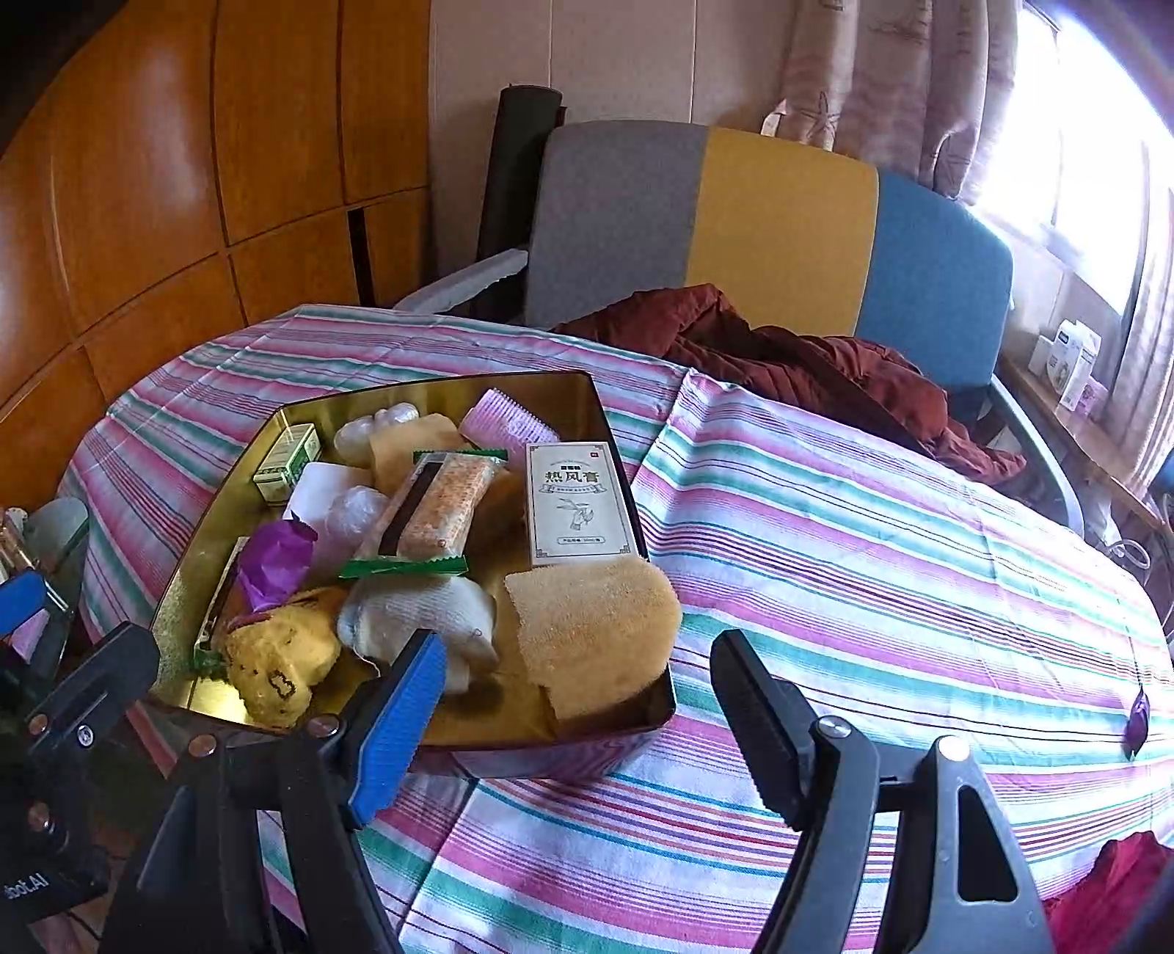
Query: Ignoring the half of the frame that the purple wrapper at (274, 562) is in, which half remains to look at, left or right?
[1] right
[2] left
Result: [1] right
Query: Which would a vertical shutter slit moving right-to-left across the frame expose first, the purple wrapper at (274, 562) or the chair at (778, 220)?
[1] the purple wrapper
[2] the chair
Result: [2] the chair
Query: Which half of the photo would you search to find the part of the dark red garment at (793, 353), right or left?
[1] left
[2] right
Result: [2] right
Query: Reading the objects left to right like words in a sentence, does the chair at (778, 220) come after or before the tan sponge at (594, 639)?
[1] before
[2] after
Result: [2] after
